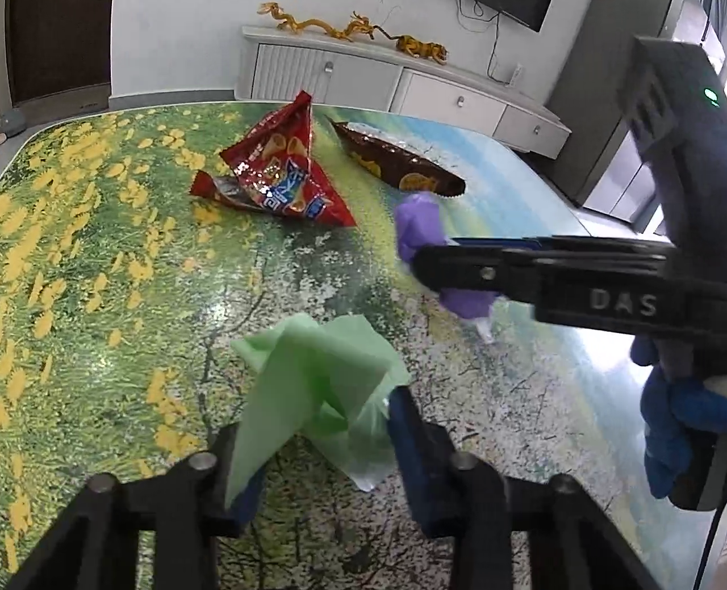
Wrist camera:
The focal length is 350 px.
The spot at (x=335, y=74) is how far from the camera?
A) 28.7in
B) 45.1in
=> B
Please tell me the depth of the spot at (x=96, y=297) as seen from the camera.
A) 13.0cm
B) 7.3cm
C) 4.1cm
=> A
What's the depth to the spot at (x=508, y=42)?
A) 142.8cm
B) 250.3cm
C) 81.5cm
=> A
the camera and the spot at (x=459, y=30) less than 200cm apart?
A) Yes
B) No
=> A
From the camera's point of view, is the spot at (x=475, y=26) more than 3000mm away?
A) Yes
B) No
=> B
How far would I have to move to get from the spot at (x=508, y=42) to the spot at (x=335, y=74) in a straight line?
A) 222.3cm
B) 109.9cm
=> B
